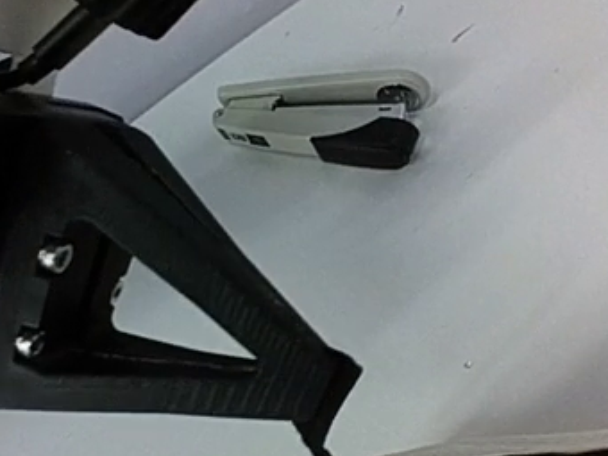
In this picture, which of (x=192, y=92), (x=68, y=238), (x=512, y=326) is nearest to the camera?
(x=68, y=238)

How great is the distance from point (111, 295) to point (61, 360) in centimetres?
2.4

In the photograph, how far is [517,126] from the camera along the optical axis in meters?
0.39

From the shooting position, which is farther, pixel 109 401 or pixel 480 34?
pixel 480 34

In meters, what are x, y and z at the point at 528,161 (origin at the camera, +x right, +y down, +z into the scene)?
(0.140, -0.042, 0.368)

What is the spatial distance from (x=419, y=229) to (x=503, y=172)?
0.07 m

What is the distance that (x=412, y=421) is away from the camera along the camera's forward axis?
30.2cm

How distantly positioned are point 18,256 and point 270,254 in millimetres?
272

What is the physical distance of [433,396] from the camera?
0.31m

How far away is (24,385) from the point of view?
0.12 metres

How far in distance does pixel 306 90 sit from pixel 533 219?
176 mm

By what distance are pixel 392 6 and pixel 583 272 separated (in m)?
0.28

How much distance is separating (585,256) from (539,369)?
0.237 ft

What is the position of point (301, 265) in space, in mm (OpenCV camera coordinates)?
(-2, 23, 374)

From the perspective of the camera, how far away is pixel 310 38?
494mm

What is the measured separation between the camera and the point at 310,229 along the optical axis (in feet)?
1.27

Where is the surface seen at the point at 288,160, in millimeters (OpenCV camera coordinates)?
(-10, -47, 425)

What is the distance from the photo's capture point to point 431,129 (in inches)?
15.91

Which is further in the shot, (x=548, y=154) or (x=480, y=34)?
(x=480, y=34)

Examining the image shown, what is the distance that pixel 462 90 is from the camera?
0.42 meters

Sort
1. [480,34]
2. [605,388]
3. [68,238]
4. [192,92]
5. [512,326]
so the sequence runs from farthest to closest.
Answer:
[192,92] > [480,34] > [512,326] > [605,388] > [68,238]

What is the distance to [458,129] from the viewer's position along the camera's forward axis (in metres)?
0.40

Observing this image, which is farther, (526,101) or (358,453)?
(526,101)
